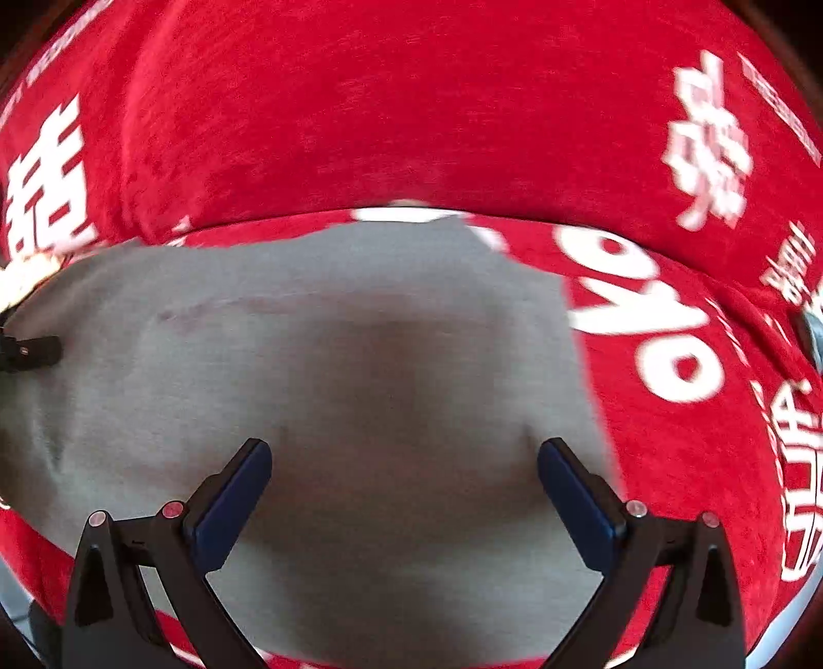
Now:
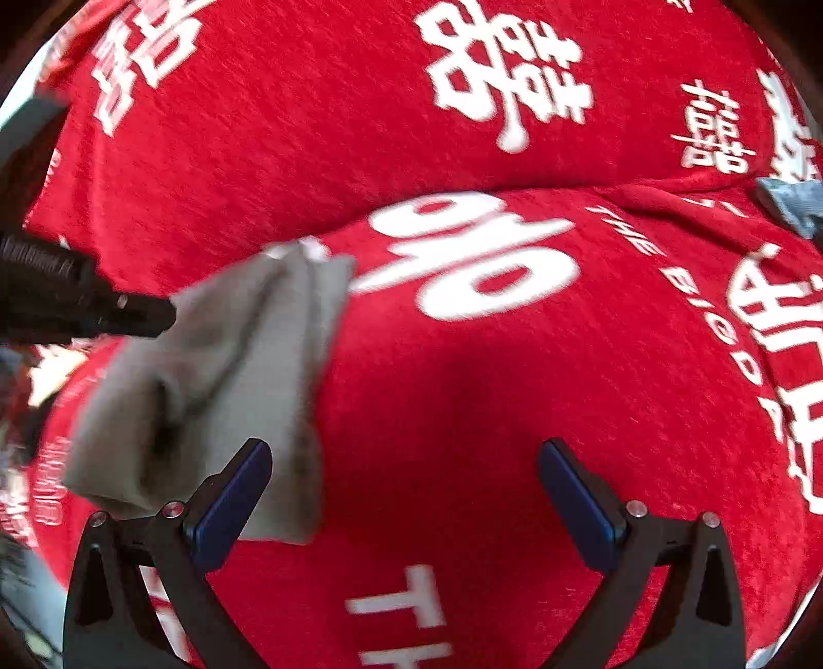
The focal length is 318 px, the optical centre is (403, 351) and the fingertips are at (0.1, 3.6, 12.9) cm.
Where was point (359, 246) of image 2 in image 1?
[544, 258]
